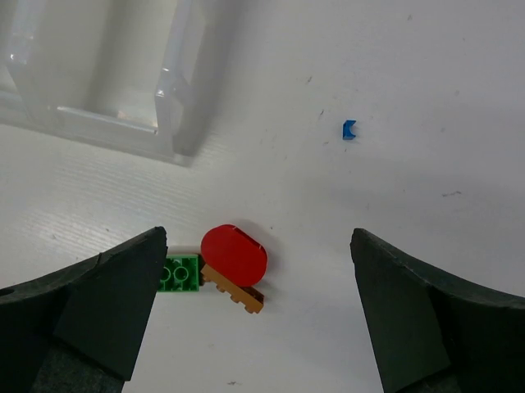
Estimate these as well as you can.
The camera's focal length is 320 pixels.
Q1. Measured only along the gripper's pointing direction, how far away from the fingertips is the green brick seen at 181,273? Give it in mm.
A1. I'd say 50 millimetres.

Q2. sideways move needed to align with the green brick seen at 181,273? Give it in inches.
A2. 2.9 inches to the left or so.

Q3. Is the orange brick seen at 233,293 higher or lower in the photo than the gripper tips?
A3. The orange brick seen at 233,293 is lower in the photo.

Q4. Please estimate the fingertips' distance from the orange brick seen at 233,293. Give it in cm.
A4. Approximately 15.4 centimetres.

